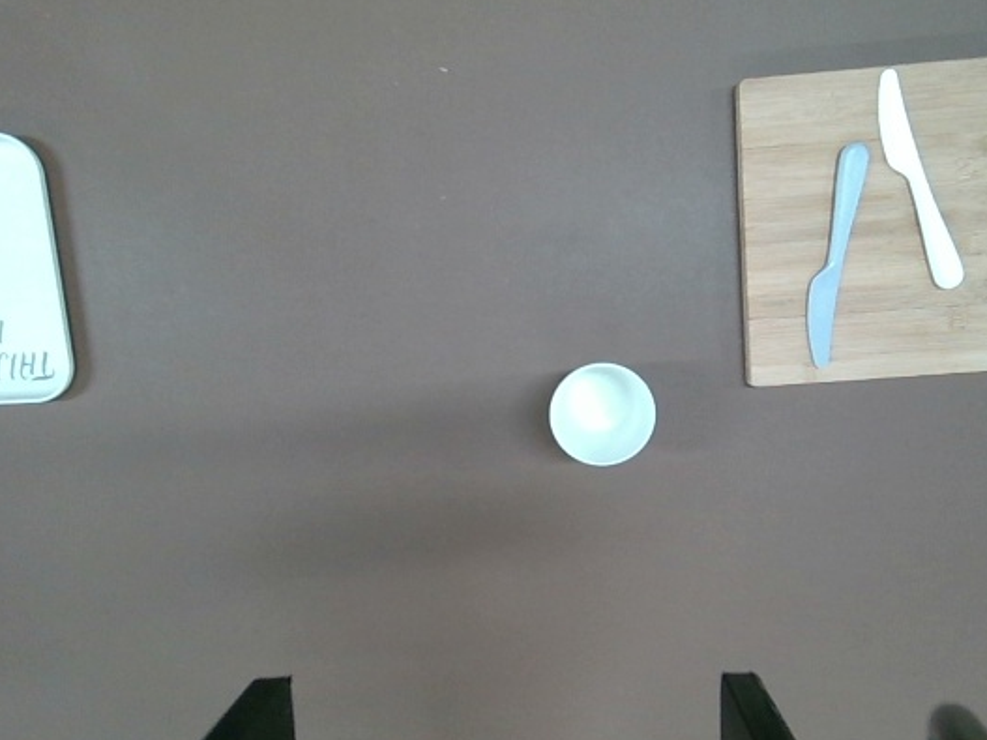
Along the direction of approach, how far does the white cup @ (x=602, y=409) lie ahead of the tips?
approximately 41.4 cm
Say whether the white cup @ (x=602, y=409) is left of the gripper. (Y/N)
N
